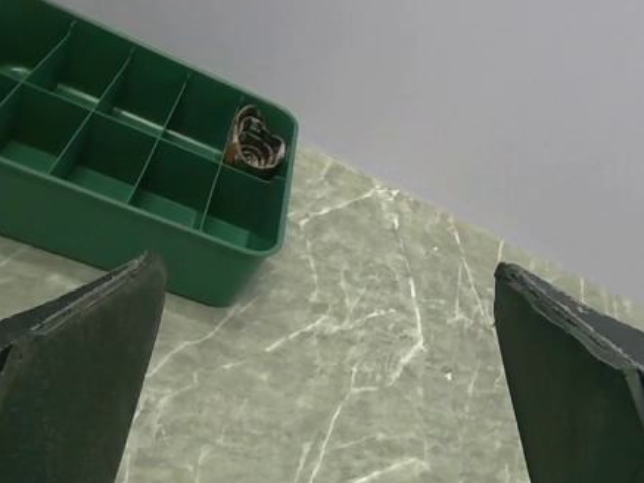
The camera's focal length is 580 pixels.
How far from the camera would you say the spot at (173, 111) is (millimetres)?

569 mm

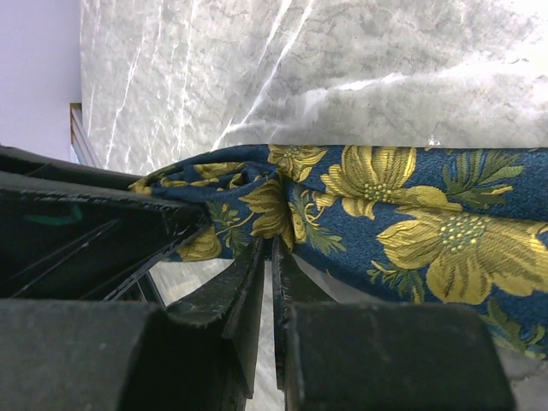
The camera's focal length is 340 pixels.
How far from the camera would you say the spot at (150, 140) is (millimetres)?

286 mm

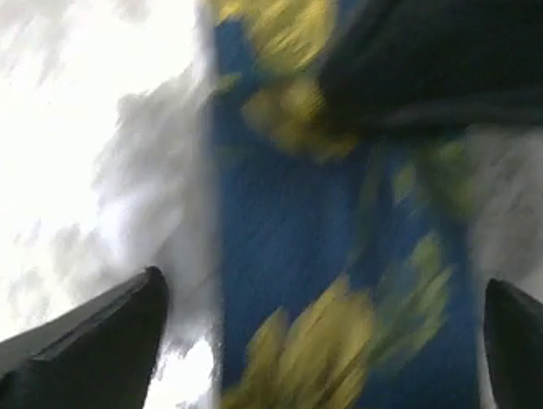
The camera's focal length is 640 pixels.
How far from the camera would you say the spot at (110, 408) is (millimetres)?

123 mm

